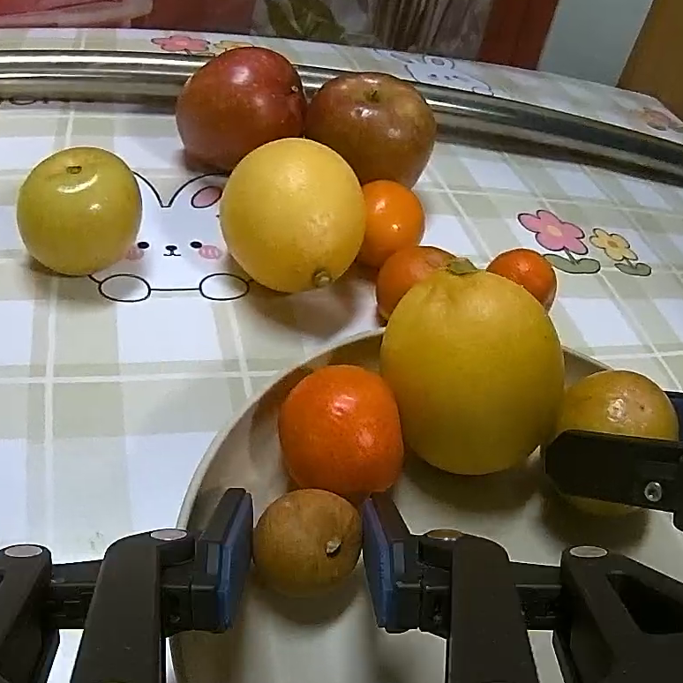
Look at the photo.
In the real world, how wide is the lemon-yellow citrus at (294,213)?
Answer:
The span of the lemon-yellow citrus at (294,213) from edge to edge is 5.3 centimetres.
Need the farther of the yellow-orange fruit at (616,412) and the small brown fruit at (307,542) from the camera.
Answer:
In this photo, of the yellow-orange fruit at (616,412) and the small brown fruit at (307,542), the more distant one is the yellow-orange fruit.
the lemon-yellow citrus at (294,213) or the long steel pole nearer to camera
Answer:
Weighing the lemon-yellow citrus at (294,213) against the long steel pole for camera distance, the nearer is the lemon-yellow citrus.
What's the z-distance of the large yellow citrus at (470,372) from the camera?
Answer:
The depth at the large yellow citrus at (470,372) is 16.4 centimetres.
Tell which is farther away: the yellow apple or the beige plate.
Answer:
Of the two, the yellow apple and the beige plate, the farther is the yellow apple.
